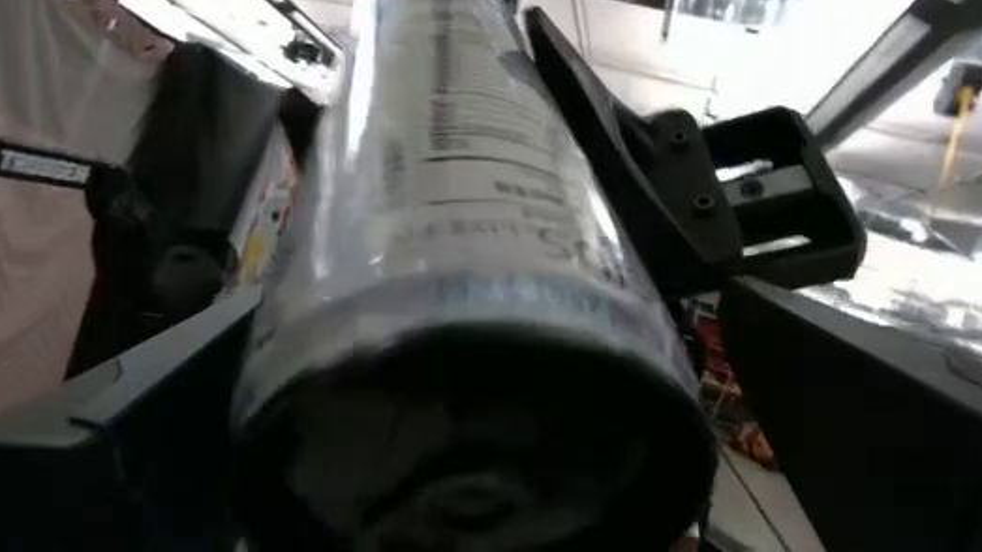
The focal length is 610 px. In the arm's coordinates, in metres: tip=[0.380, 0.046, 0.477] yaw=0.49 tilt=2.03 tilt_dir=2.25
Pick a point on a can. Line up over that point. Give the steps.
Can: at (466, 412)
Spot straight below the gripper: (498, 319)
Offset right in the picture ≈ -0.004 m
Offset up in the picture ≈ -0.040 m
Picture right, in the arm's axes = (cos(yaw), sin(yaw)) = (cos(0.49), sin(0.49)) = (0.882, 0.471)
Picture up, in the arm's axes = (-sin(yaw), cos(yaw)) = (-0.471, 0.882)
Move = offset right * picture right + offset up * picture up = -0.004 * (0.882, 0.471) + (-0.040) * (-0.471, 0.882) = (0.015, -0.037) m
Goal = tip + move = (0.380, 0.046) + (0.015, -0.037) = (0.395, 0.009) m
Length of the move = sqrt(0.015^2 + (-0.037)^2) = 0.040 m
Lined up already (within 0.02 m)? 0.040 >= 0.02, so no
